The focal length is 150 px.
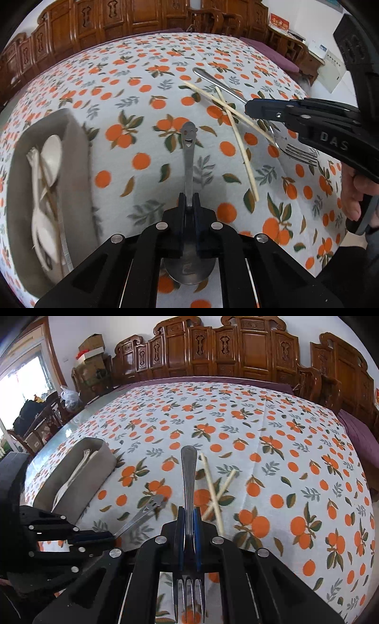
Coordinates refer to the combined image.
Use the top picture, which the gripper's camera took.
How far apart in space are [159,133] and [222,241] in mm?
142

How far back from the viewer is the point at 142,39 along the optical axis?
1.203 ft

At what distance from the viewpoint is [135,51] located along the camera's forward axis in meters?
0.304

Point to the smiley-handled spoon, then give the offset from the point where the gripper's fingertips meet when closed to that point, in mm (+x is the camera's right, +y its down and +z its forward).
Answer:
(188, 151), offset (0, -44, 20)

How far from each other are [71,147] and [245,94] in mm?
271

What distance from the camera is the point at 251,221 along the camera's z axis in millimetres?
134

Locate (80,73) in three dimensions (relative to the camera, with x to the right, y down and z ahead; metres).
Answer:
(-0.287, -0.230, 0.250)

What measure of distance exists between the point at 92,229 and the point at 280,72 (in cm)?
57.2

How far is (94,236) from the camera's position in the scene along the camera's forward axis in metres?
0.106

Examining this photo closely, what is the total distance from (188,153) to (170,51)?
325 millimetres

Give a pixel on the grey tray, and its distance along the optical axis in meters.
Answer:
(75, 147), 0.118 meters

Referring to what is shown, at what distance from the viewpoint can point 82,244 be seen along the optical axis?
8.2cm

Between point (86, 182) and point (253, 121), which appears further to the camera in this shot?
point (253, 121)

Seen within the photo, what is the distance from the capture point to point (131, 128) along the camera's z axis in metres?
0.175

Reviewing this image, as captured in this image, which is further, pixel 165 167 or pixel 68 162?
pixel 165 167

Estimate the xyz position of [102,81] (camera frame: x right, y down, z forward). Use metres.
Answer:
(-0.174, -0.161, 0.225)

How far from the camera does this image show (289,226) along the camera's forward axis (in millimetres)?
131

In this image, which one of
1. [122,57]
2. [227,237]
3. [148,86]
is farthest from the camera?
[122,57]

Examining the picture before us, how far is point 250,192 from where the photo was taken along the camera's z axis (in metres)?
0.149
